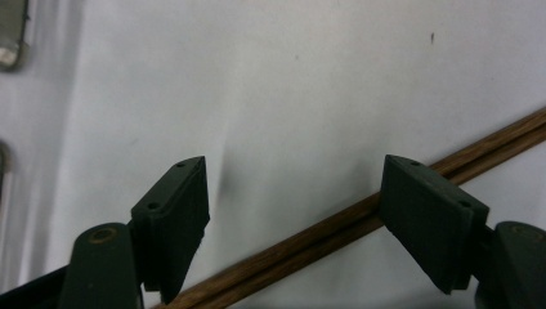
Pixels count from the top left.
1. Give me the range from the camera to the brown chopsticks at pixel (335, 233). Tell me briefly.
Close to 11.3 cm.
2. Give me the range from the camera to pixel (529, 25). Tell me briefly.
Close to 10.2 cm.
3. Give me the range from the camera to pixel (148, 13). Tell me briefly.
Close to 11.6 cm.
